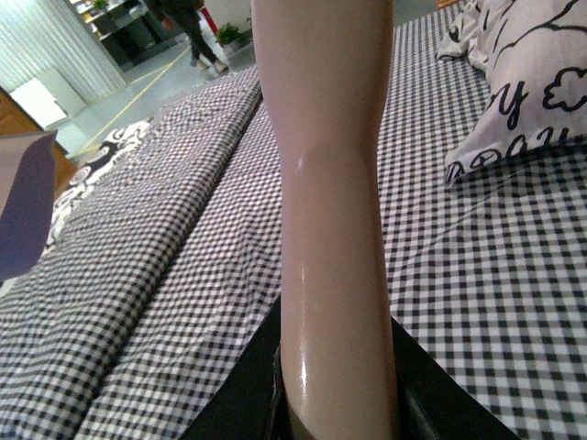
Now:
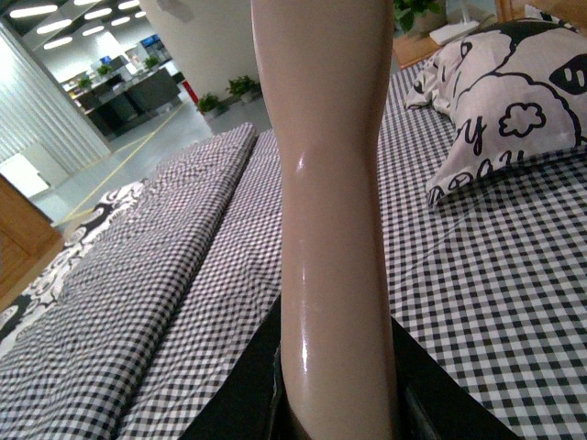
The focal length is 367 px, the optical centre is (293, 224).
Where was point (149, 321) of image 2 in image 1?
[136, 280]
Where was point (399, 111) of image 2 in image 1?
[428, 61]
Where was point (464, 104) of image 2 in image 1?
[504, 64]
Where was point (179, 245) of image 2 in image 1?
[174, 199]
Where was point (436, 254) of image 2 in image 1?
[445, 242]
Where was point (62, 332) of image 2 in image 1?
[54, 281]
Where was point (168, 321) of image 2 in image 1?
[157, 280]
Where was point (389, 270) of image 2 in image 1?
[390, 254]
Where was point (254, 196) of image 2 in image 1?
[259, 149]
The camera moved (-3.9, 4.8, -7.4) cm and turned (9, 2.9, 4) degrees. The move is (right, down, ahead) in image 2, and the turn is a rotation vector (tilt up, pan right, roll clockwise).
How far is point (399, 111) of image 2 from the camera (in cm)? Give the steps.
In image 1: (428, 61)
Lens distortion: small
Corrected for the turn = (428, 61) rotated by (-9, -2.9, -4) degrees = (392, 120)
Parallax in y = 120 - 111 = 9 px, too small to triangulate
Depth ~ 109.1 cm
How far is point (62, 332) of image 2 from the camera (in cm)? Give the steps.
In image 1: (54, 281)
Lens distortion: small
Corrected for the turn = (54, 281) rotated by (-9, -2.9, -4) degrees = (23, 364)
Parallax in x = 23 - 62 = -39 px
Pixels from centre = 23 - 293 = -270 px
Depth = (focal length * move right - pixels from centre * move ahead) / parallax = (367 * (-3.9) - (-270) * (-7.4)) / (-39) = (-1431.3 - 1998) / (-39) = -3429.3 / (-39) = 87.9 cm
